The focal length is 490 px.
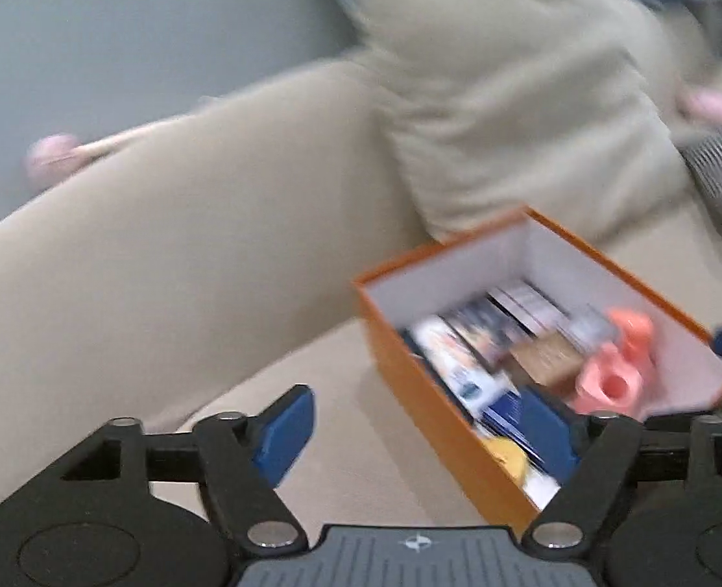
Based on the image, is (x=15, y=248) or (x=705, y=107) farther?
(x=705, y=107)

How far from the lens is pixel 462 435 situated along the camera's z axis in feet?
1.106

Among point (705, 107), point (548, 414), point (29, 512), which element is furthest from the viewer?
point (705, 107)

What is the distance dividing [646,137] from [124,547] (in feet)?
2.337

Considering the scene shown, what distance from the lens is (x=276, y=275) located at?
582mm

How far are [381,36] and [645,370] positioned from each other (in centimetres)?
44.5

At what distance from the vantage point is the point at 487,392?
1.492ft

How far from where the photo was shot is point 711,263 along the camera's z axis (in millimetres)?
489

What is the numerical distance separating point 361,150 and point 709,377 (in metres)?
0.459

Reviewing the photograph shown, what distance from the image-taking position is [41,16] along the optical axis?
0.518 meters

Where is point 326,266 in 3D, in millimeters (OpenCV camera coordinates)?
(-43, -33, 601)

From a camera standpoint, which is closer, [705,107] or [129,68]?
[129,68]

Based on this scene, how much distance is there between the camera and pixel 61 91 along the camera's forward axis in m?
0.588

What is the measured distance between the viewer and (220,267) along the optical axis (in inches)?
21.91

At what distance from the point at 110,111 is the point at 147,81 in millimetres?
73

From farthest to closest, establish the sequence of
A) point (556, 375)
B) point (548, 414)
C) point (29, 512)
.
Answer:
point (556, 375)
point (548, 414)
point (29, 512)

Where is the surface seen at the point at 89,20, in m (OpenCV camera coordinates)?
(-0.416, -0.393, 0.556)

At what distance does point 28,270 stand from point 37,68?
327 mm

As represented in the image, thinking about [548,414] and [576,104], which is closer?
[548,414]

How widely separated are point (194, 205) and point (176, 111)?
0.818 ft

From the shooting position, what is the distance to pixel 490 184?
549 millimetres

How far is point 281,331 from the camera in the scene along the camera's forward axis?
600 millimetres

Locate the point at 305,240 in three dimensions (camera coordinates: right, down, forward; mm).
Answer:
(-67, -64, 585)
